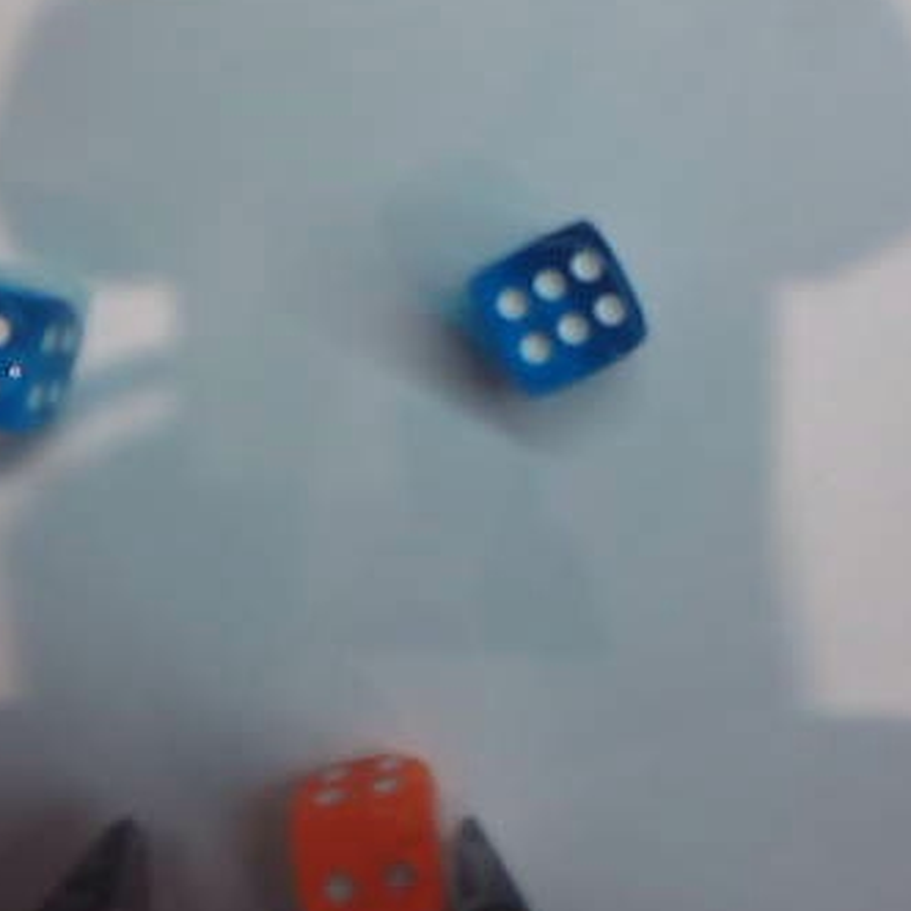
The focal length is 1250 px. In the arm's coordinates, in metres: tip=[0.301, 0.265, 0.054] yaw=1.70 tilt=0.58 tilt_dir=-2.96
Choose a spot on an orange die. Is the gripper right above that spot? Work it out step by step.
Orange die: pixel (370, 865)
Going straight down, the gripper lands at: (310, 778)
Offset right in the image ~ 0.005 m
Offset up in the image ~ -0.006 m
Image right, in the arm's axes = (cos(yaw), sin(yaw)) = (cos(1.70), sin(1.70)) = (-0.129, 0.992)
Image up, in the arm's axes = (-sin(yaw), cos(yaw)) = (-0.992, -0.129)
Move = offset right * image right + offset up * image up = 0.005 * (-0.129, 0.992) + (-0.006) * (-0.992, -0.129) = (0.005, 0.006) m
New position = tip + move = (0.301, 0.265) + (0.005, 0.006) = (0.306, 0.271) m
Length of the move = sqrt(0.005**2 + 0.006**2) = 0.008 m
Lined up (within 0.02 m)? 0.008 < 0.02, so yes
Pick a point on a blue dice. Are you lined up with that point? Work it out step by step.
Blue dice: pixel (551, 309)
Going straight down, the gripper lands at: (310, 778)
Offset right in the image ~ 0.019 m
Offset up in the image ~ 0.039 m
Image right, in the arm's axes = (cos(yaw), sin(yaw)) = (cos(1.70), sin(1.70)) = (-0.129, 0.992)
Image up, in the arm's axes = (-sin(yaw), cos(yaw)) = (-0.992, -0.129)
Move = offset right * image right + offset up * image up = 0.019 * (-0.129, 0.992) + 0.039 * (-0.992, -0.129) = (-0.041, 0.014) m
New position = tip + move = (0.301, 0.265) + (-0.041, 0.014) = (0.260, 0.279) m
Length of the move = sqrt((-0.041)**2 + 0.014**2) = 0.043 m
Lined up (within 0.02 m)? 0.043 >= 0.02, so no
